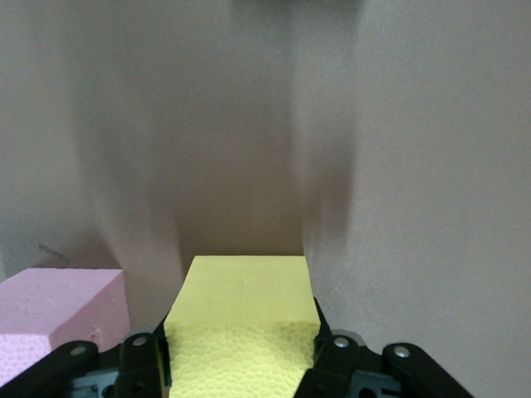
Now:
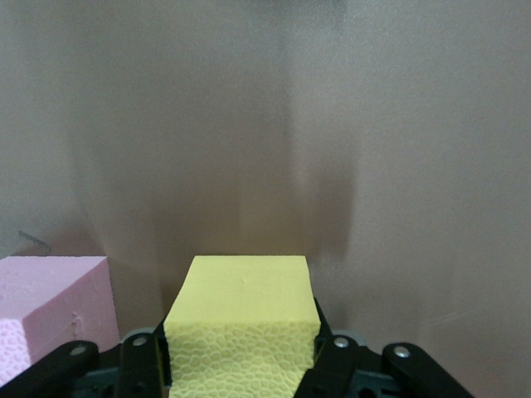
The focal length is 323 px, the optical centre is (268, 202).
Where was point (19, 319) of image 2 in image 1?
[45, 335]
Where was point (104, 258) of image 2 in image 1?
[121, 271]
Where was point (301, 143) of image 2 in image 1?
[312, 162]
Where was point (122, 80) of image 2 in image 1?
[139, 101]
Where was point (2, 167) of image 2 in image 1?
[23, 183]
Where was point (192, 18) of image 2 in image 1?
[208, 43]
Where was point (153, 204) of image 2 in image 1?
[168, 220]
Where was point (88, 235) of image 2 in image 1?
[104, 248]
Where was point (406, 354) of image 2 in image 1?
on the gripper
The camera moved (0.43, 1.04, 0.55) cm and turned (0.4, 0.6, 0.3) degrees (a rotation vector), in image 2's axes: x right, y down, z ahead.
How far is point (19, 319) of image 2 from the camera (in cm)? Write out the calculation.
In image 1: (45, 335)
Lens distortion: small
Without the rotation = (45, 335) rotated by (-0.4, -0.6, -0.3) degrees = (40, 340)
Shift in x = 40 − 19 = 21 px
Pixels from centre = 40 − 268 = -228 px
Depth = (focal length × move right − pixels from centre × move ahead) / shift = (323 × 0.43 − (-228) × 0.55) / 21 = (138.89 − (-125.4)) / 21 = 264.29 / 21 = 12.6 cm
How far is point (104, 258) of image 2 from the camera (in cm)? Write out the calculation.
In image 1: (121, 271)
Lens distortion: small
Without the rotation = (121, 271) rotated by (-0.4, -0.6, -0.3) degrees = (117, 274)
Shift in y = 274 − 258 = 16 px
Pixels from centre = 274 − 202 = 72 px
Depth = (focal length × move down − pixels from centre × move ahead) / shift = (323 × 1.04 − 72 × 0.55) / 16 = (335.92 − 39.6) / 16 = 296.32 / 16 = 18.5 cm
